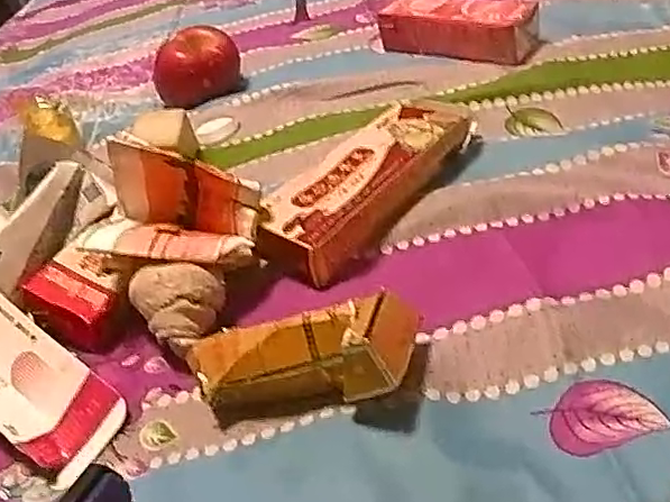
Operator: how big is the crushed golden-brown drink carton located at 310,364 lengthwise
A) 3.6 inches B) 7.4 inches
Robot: A
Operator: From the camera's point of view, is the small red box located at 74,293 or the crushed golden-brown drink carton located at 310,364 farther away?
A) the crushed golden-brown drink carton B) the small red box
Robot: B
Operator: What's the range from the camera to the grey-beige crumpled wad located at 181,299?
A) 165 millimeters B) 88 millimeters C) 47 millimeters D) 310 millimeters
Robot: D
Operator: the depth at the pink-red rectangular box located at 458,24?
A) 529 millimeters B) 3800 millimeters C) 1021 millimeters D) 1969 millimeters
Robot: A
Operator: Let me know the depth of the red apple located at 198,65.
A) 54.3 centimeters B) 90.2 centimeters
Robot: A
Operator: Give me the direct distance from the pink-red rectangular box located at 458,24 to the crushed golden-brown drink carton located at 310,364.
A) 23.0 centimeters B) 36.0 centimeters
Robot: B
